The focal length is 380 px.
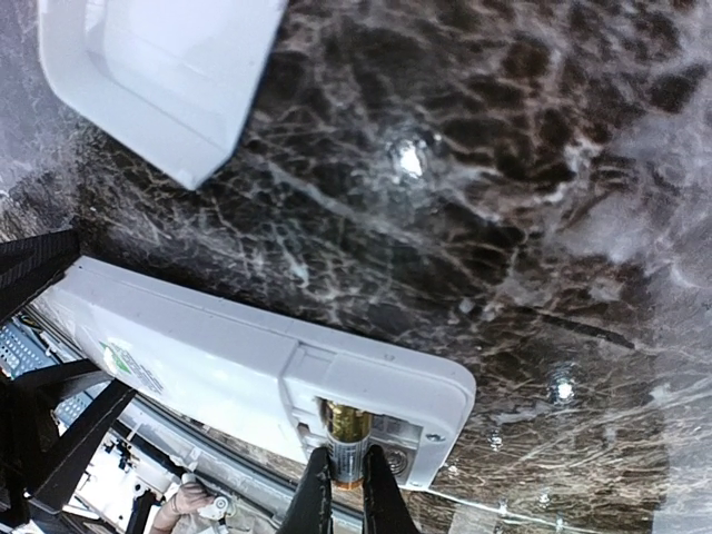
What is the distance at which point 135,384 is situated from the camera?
11.1 centimetres

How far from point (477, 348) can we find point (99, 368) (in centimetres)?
15.9

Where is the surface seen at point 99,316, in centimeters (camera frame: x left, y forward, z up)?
(6.5, 8.6, -1.3)

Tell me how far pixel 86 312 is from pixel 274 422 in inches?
2.38

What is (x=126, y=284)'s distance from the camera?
3.40 inches

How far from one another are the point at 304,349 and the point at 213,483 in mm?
596

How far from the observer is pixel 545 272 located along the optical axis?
47 millimetres

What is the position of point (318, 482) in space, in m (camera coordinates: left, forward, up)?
(0.006, 0.074, -0.046)

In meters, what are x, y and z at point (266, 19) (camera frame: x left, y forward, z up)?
(0.009, 0.037, 0.029)

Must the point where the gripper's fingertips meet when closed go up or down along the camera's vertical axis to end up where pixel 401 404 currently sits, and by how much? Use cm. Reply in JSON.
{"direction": "up", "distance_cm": 2.8}

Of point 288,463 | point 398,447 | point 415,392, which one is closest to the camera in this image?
point 415,392

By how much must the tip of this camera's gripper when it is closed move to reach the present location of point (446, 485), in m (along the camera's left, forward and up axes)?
(-0.037, 0.028, -0.028)

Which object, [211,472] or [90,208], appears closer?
[90,208]

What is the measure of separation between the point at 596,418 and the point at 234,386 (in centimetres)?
7.8

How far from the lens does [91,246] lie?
10.5 centimetres

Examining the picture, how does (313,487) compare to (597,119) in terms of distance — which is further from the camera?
(313,487)

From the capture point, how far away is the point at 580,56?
28 millimetres

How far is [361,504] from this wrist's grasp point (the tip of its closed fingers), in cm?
16.0

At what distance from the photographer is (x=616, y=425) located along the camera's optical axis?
6.2 centimetres

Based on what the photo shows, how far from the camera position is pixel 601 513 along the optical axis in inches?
3.90

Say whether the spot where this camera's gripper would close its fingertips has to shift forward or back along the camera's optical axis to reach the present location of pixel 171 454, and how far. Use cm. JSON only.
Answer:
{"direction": "forward", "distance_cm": 48.2}

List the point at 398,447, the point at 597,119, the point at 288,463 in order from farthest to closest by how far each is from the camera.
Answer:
the point at 288,463 → the point at 398,447 → the point at 597,119

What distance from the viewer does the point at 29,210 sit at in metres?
0.115

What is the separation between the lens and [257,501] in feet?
1.647

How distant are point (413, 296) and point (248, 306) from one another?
0.036m

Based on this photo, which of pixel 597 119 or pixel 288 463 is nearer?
pixel 597 119

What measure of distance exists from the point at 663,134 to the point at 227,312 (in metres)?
0.080
